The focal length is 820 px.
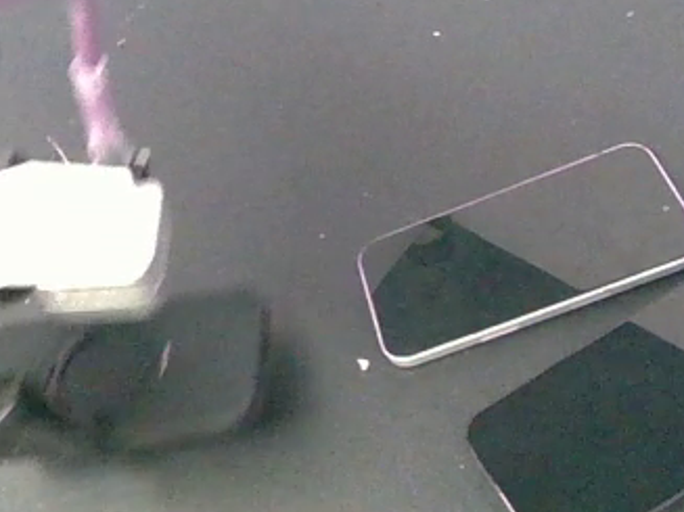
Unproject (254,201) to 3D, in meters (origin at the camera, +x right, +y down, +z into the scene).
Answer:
(-0.049, -0.030, 0.455)

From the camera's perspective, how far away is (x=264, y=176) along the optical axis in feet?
1.521

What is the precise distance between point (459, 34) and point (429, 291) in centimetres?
17.8

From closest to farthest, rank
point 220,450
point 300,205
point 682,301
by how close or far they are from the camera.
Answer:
1. point 682,301
2. point 220,450
3. point 300,205

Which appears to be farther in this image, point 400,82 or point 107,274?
point 400,82

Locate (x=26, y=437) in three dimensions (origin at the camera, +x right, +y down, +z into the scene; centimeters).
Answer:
(-12.5, 7.2, 32.1)

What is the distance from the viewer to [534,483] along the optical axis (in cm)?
32.0

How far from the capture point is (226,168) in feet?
1.562

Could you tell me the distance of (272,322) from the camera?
1.327 ft

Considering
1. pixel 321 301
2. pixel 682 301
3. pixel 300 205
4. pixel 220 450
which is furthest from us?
pixel 300 205

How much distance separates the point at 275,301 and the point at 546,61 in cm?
19.7

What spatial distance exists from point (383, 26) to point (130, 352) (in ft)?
0.841

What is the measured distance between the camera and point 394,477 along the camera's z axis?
0.342 meters

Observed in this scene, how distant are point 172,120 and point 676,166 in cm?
29.8

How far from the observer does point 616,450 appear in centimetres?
31.7

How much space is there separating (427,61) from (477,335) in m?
0.187

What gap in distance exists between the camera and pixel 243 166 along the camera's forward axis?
1.552ft

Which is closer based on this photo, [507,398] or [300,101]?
[507,398]

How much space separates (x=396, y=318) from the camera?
38.0cm

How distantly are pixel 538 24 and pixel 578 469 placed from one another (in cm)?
26.1

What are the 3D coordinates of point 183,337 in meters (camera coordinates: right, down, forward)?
(-0.074, 0.038, 0.381)

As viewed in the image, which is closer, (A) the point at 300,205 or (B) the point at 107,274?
(B) the point at 107,274

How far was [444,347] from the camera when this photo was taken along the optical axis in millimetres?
363
